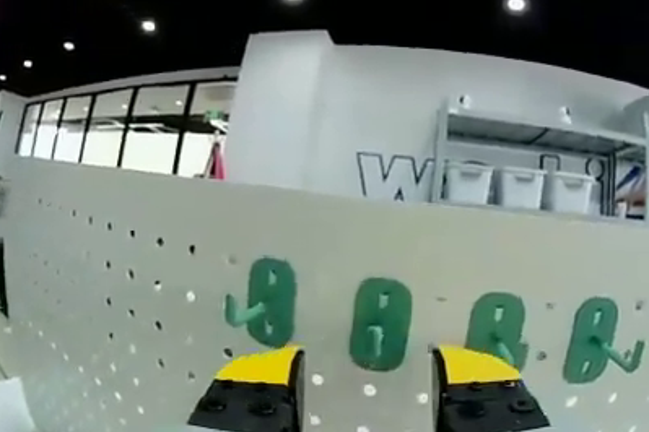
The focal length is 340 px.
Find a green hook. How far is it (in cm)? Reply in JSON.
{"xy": [381, 324], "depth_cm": 14.5}
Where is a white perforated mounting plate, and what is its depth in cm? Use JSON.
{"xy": [103, 309], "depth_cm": 17.6}
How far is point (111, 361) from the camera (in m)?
0.172
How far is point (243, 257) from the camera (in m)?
0.159
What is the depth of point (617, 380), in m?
0.121
